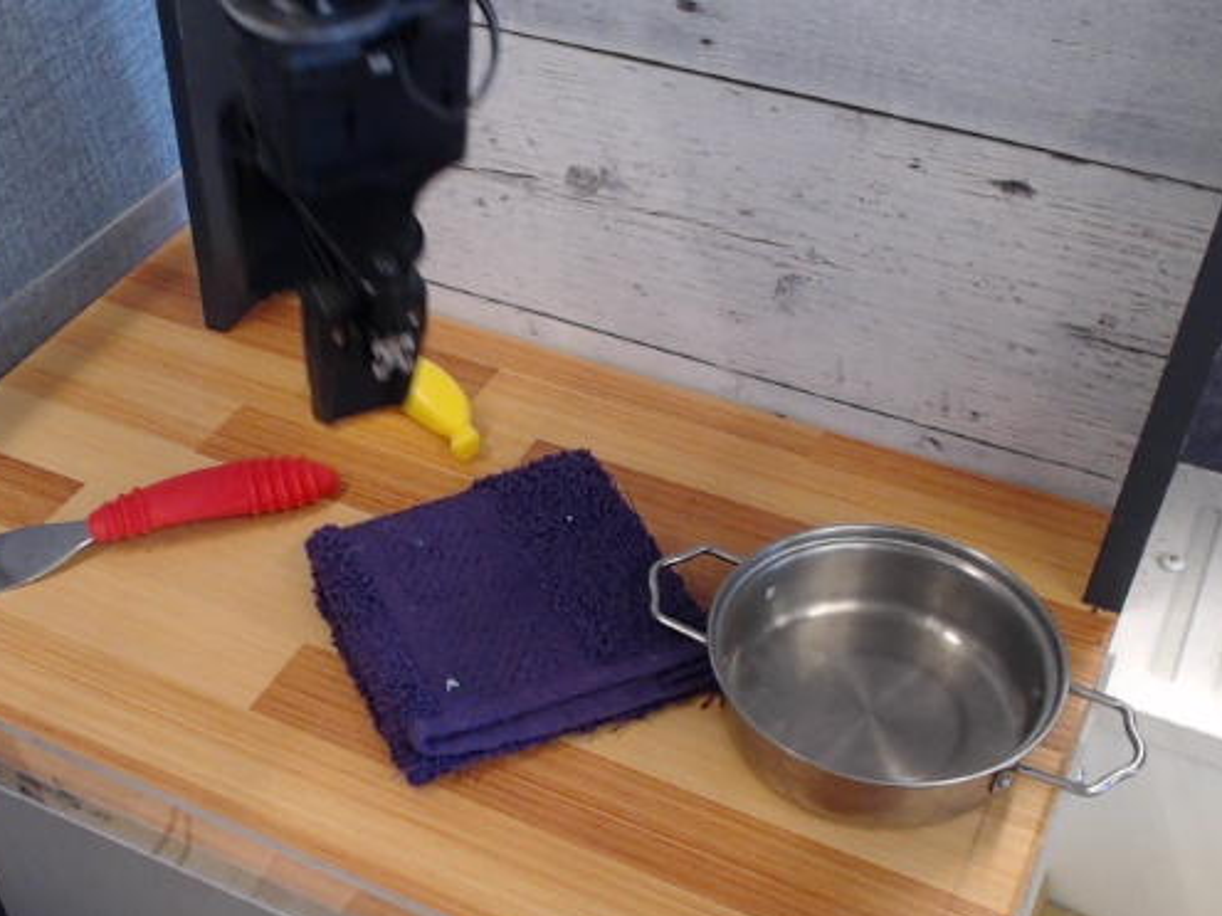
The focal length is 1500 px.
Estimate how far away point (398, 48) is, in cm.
35.3
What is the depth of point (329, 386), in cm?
39.5
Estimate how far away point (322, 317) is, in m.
0.376
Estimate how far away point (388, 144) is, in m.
0.372
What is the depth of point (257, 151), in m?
0.407
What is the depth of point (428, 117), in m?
0.372
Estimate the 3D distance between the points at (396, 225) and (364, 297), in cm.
1.9
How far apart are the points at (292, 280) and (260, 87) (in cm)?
8.0
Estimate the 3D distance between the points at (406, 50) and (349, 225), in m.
0.043
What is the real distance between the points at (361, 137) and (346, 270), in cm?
3.2
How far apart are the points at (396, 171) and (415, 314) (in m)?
0.036
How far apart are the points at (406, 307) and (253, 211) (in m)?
0.074
